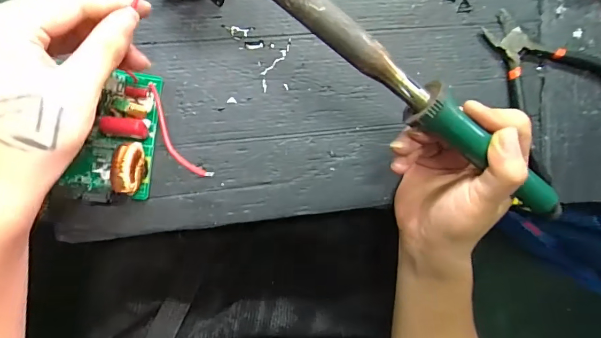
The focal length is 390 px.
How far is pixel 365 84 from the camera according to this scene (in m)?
0.327

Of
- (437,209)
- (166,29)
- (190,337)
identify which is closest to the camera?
(437,209)

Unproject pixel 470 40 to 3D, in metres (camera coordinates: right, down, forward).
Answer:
(0.148, -0.112, 0.336)

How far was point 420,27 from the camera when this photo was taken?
330 millimetres

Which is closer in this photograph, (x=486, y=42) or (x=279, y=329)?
(x=486, y=42)

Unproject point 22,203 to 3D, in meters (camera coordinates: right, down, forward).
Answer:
(-0.145, 0.018, 0.212)

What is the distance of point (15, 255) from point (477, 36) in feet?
1.228

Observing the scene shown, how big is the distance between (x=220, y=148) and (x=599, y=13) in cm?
36.2

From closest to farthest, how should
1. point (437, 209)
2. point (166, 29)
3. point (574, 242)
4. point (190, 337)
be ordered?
point (437, 209) → point (166, 29) → point (190, 337) → point (574, 242)

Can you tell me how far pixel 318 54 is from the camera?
32.3 centimetres

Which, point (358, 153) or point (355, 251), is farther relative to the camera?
point (355, 251)

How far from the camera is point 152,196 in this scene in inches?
12.28

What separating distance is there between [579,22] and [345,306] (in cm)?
35.2

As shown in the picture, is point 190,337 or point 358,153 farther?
point 190,337

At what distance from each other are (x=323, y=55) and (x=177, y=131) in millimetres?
132

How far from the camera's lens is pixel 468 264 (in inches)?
11.74

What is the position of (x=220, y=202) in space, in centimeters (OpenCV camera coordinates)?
(-6.4, 2.7, 31.9)

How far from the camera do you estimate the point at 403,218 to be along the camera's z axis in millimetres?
312

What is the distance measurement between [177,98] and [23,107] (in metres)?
0.119

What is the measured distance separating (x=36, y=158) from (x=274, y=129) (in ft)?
0.536

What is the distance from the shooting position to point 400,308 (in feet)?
1.167

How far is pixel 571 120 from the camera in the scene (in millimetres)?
351

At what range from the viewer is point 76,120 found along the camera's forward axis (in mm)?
221
